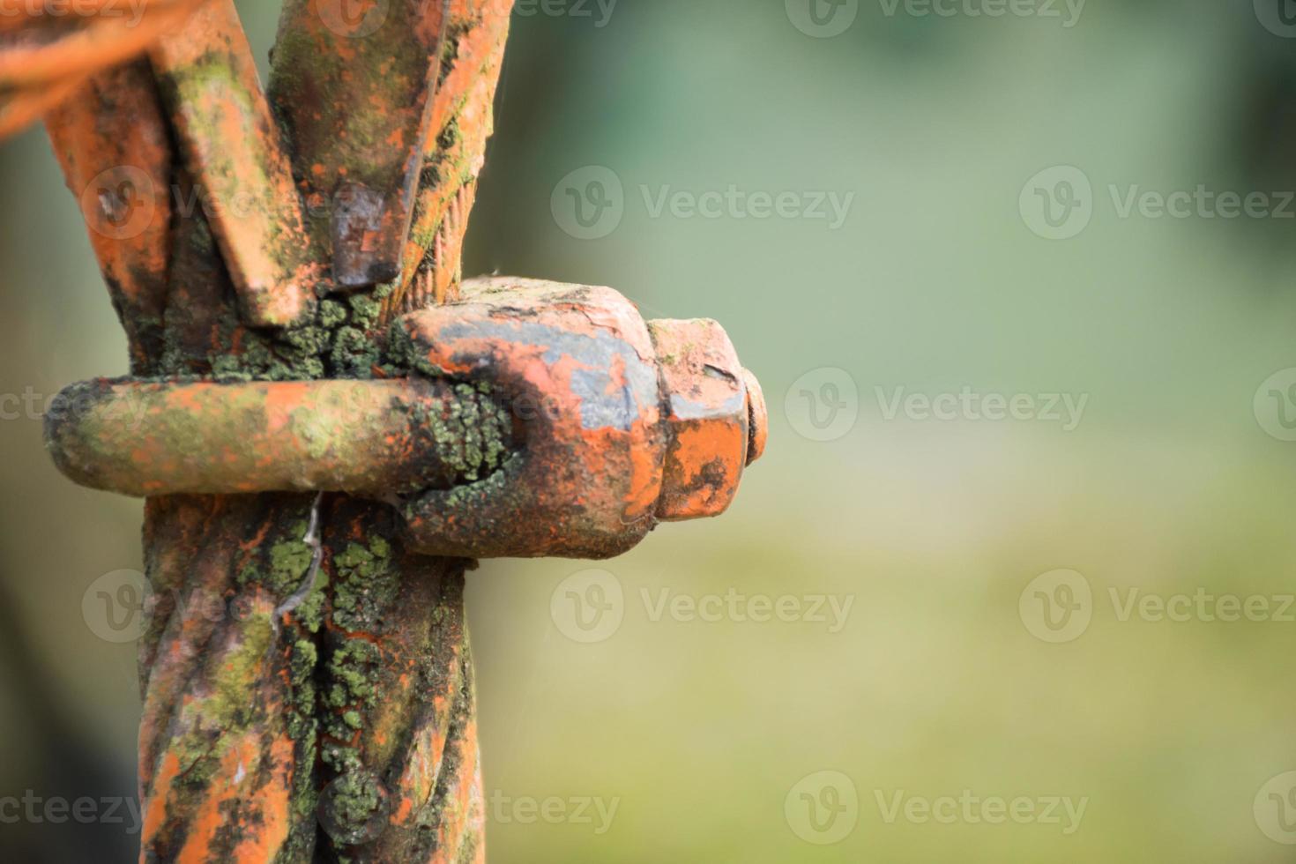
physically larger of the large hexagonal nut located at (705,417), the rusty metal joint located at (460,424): The rusty metal joint
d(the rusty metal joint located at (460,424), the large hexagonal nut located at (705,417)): 24 mm
